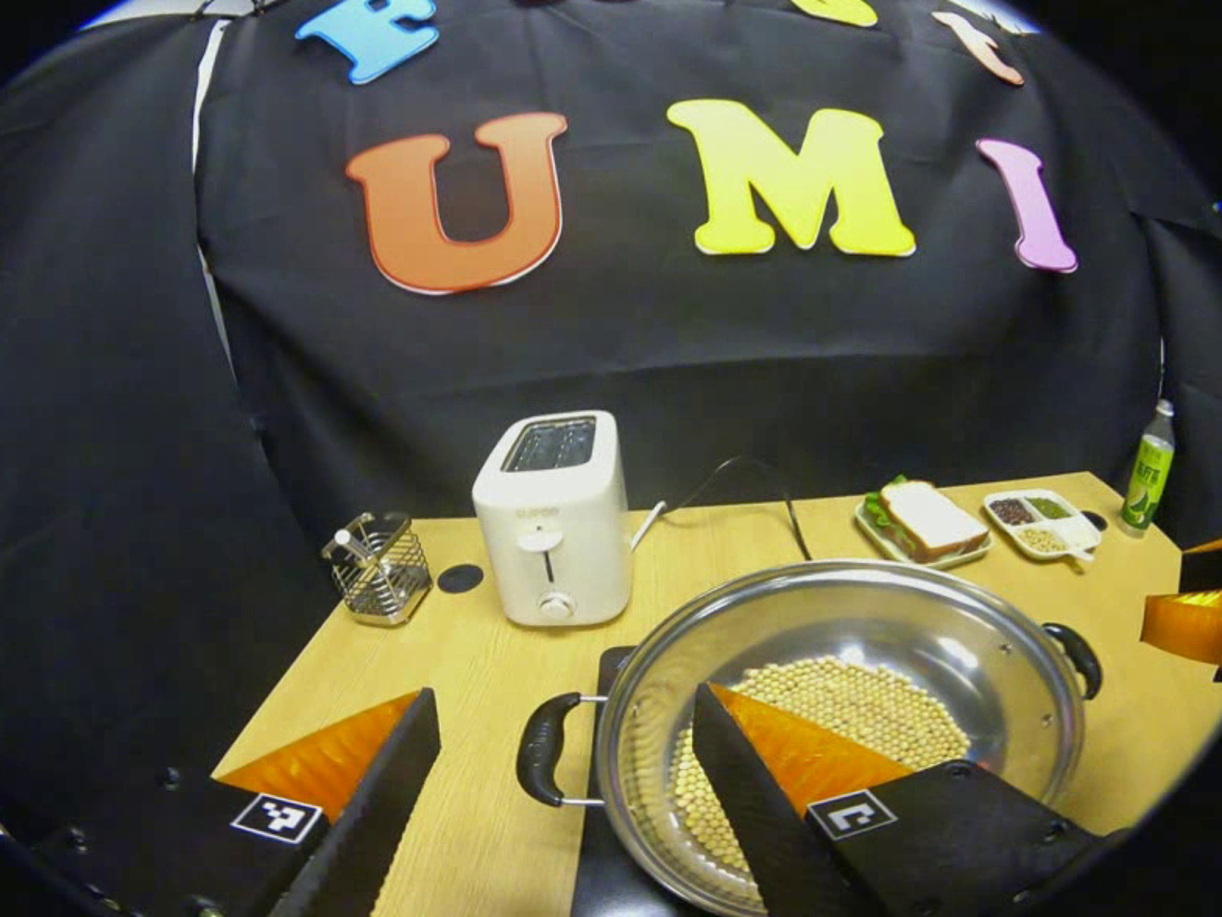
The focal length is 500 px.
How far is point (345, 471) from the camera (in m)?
0.68
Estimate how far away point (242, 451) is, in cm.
60.0
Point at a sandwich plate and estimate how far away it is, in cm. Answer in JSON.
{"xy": [886, 545], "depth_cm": 45.8}
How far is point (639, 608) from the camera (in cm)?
44.9
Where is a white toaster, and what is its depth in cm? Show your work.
Position in the image: (547, 485)
Edges: (483, 530), (625, 512)
Size in the image = sqrt((625 - 483)^2 + (530 - 512)^2) = 143 px
Real size: about 11.4 cm
Distance = focal length * real size / size in the image = 500 * 11.4 / 143 = 39.9 cm
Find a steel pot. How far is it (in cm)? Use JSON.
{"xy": [886, 615], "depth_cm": 27.1}
